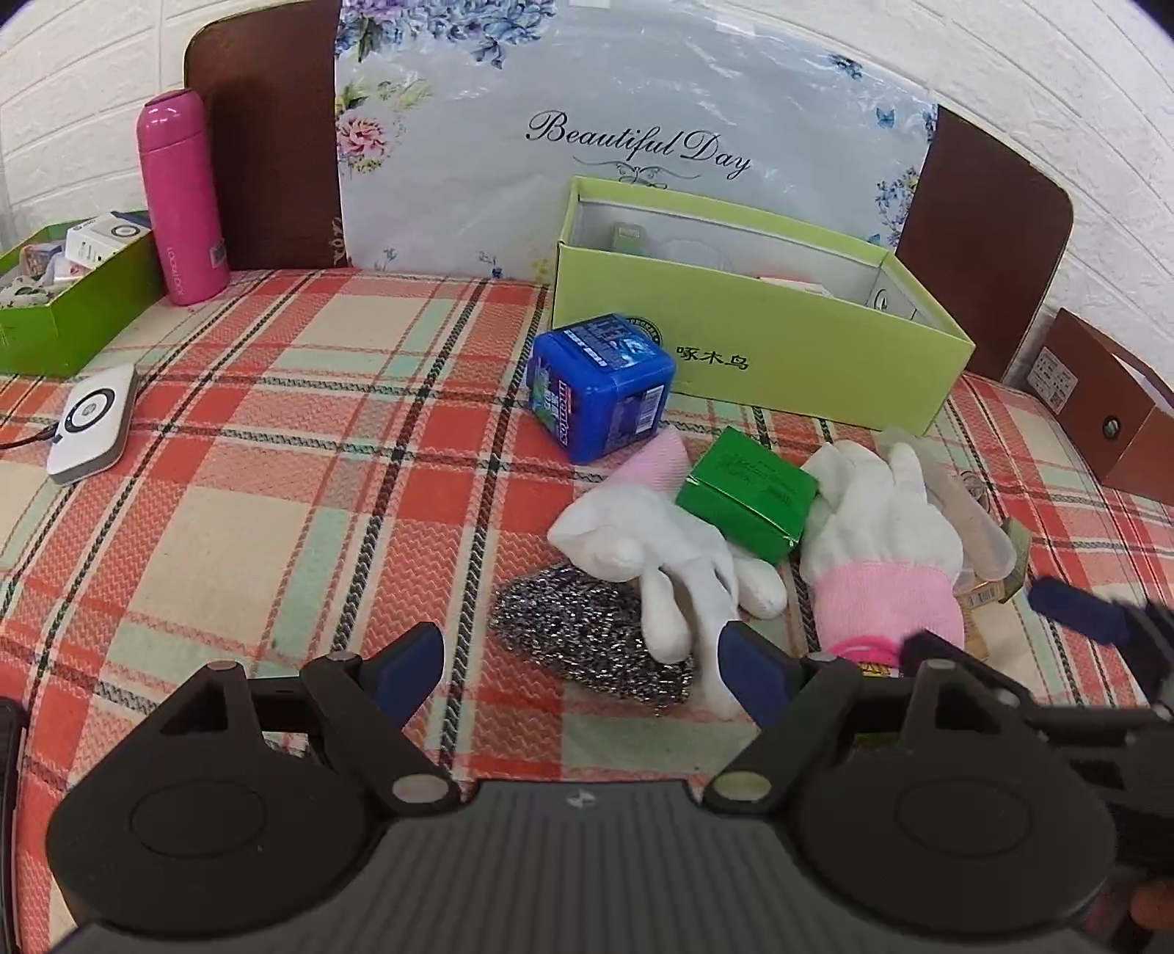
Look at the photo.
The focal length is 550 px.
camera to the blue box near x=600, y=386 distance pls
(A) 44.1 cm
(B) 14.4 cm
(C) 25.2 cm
C
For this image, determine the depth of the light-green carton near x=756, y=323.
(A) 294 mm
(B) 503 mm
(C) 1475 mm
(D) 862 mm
A
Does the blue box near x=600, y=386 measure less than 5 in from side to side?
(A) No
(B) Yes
B
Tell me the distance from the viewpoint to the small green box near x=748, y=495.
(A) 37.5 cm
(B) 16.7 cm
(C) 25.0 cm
C
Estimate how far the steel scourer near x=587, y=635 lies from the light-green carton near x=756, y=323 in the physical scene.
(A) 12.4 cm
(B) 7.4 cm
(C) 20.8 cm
C
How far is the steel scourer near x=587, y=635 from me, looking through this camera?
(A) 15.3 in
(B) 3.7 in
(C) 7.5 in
C
